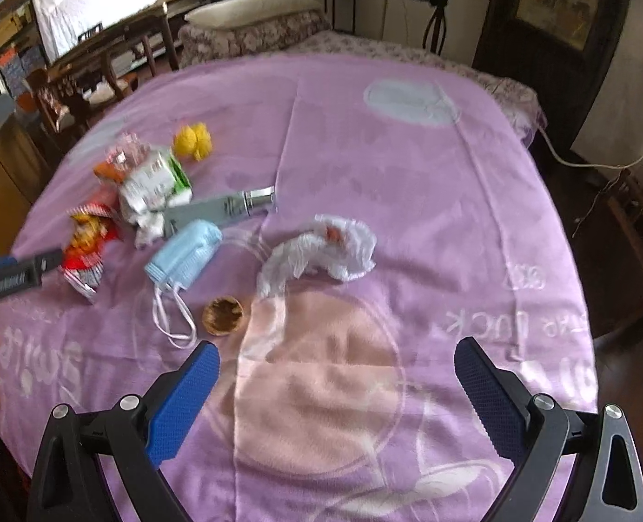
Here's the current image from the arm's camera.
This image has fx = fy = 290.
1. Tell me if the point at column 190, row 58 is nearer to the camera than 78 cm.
No
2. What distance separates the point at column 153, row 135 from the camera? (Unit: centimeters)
37.9 cm
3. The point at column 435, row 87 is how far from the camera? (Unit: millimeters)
420 mm
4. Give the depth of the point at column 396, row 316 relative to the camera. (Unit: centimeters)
22.1 cm
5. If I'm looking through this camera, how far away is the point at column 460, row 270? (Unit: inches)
9.4 in
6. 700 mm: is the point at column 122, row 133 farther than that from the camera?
No
